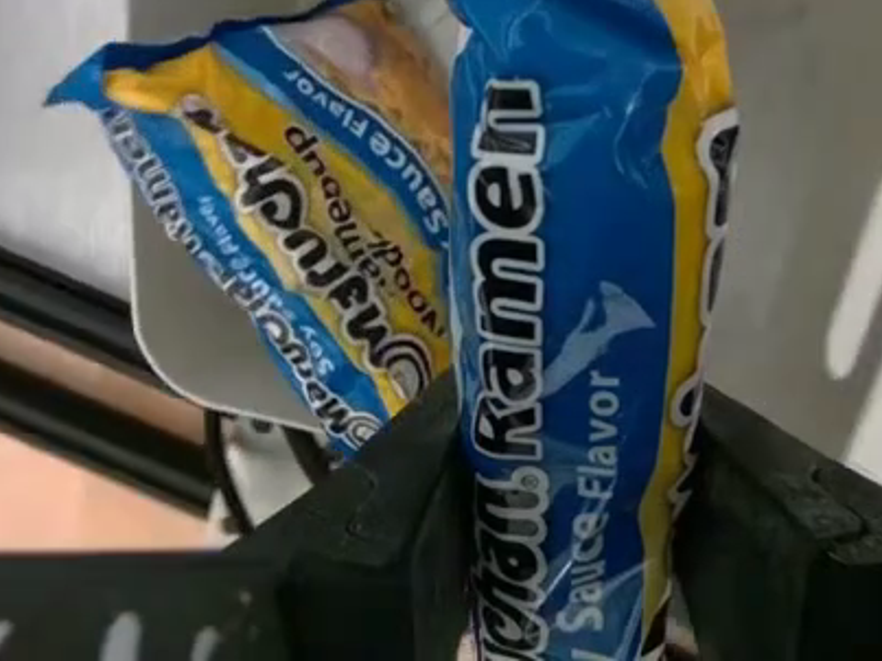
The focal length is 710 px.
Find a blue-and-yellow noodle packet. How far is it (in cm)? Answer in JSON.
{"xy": [596, 125], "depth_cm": 6.0}
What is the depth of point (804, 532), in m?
0.060
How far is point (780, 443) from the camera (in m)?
0.075
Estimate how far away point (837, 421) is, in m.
0.260
